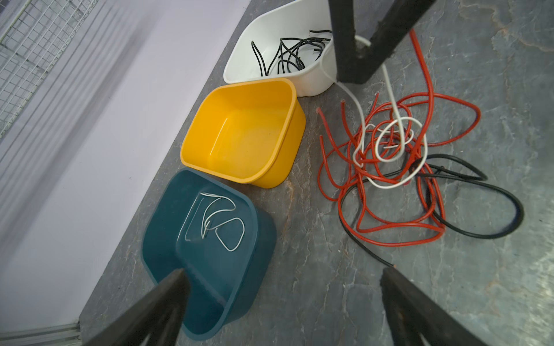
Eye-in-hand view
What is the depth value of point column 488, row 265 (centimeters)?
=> 16.7 cm
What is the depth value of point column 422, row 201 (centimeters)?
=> 20.5 cm
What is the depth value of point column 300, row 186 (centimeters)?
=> 29.2 cm
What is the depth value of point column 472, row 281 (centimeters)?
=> 16.8 cm
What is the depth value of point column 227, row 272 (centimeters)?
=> 30.1 cm
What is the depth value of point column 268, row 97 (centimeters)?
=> 34.8 cm
